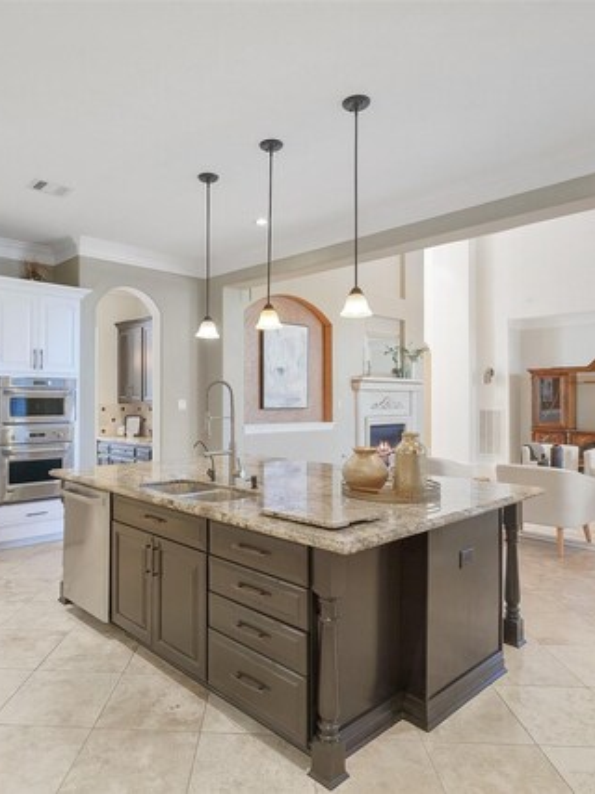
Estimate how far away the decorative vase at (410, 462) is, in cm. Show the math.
Opposite edges: (408, 431), (408, 499)
Physical size: about 28.4 cm
Size in the image = 499 - 431 = 68 px
Focal length: about 550 px
Depth = focal length * physical size / size in the image = 550 * 28.4 / 68 = 229.7 cm
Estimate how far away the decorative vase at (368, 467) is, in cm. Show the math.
Opposite edges: (342, 469), (389, 470)
Physical size: about 20.9 cm
Size in the image = sqrt((389 - 342)^2 + (470 - 469)^2) = 47 px
Depth = focal length * physical size / size in the image = 550 * 20.9 / 47 = 244.6 cm
